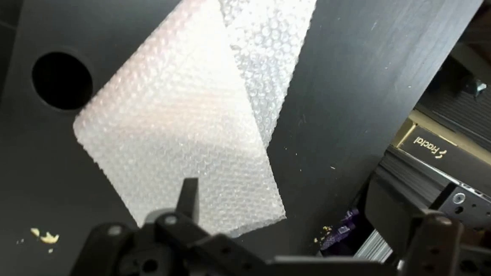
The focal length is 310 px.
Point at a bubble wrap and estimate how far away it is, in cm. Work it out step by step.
Location: (165, 126)
Opposite edges: (90, 155), (250, 104)
Span in pixels = sqrt((250 - 90)^2 + (155 - 104)^2) = 168 px
True span: about 21.6 cm
Depth = focal length * true span / span in pixels = 310 * 21.6 / 168 = 39.9 cm
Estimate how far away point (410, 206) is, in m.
0.128
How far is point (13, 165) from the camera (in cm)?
41.9
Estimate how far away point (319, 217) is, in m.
0.483
